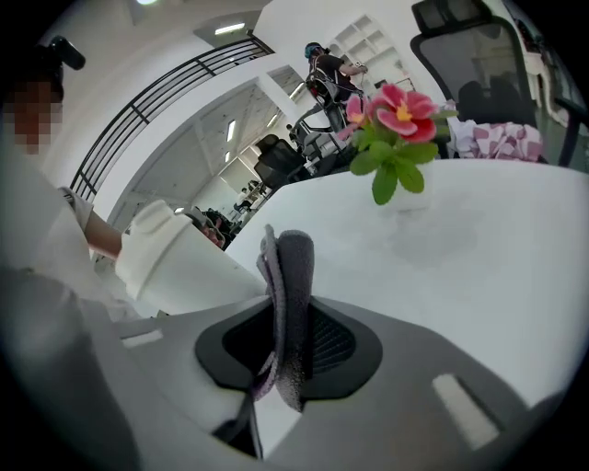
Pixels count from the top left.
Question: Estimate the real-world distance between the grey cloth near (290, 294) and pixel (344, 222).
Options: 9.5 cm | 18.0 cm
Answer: 18.0 cm

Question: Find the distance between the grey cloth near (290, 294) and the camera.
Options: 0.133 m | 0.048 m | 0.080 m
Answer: 0.080 m

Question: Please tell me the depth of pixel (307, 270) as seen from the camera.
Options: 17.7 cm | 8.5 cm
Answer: 8.5 cm

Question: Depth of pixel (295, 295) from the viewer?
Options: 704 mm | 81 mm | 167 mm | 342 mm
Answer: 81 mm

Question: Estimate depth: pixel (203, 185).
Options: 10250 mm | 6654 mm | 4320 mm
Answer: 4320 mm

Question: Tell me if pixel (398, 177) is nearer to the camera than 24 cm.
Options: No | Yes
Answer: Yes

